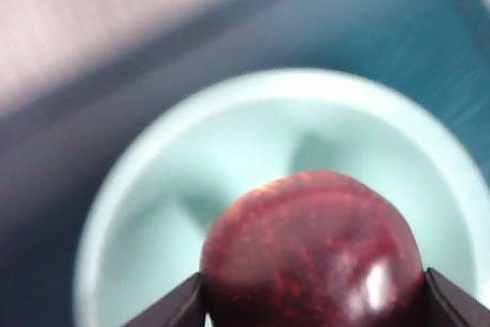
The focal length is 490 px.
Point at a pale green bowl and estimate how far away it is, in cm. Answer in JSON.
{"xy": [149, 207], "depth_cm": 18.8}
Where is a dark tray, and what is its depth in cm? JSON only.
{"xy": [380, 5], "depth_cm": 22.8}
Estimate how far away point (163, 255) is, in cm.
19.3
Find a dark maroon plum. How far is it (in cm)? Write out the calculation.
Pixel: (312, 268)
Edge pixels: (211, 316), (422, 272)
Span in pixels = sqrt((422 - 211)**2 + (316 - 272)**2) = 216 px
Physical span ~ 4.8 cm
Depth = focal length * physical span / span in pixels = 490 * 4.8 / 216 = 10.9 cm
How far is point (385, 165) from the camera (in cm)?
19.0
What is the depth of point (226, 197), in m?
0.200
